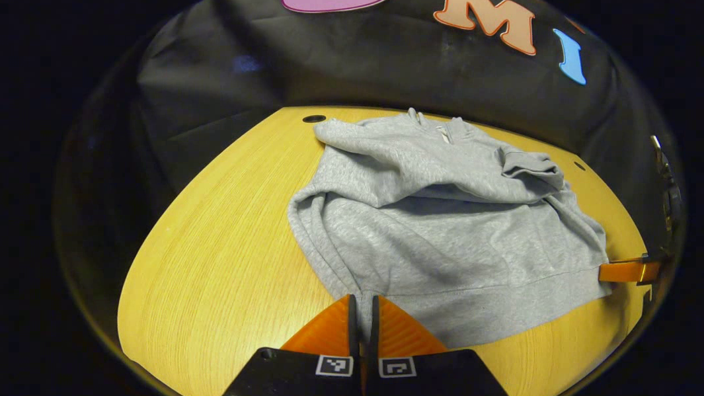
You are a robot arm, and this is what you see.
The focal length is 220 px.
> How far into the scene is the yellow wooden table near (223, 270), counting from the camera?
0.17 m
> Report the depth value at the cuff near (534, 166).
0.19 m
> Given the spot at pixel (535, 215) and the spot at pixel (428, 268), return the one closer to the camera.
the spot at pixel (428, 268)
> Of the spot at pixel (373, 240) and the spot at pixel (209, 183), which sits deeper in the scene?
the spot at pixel (209, 183)
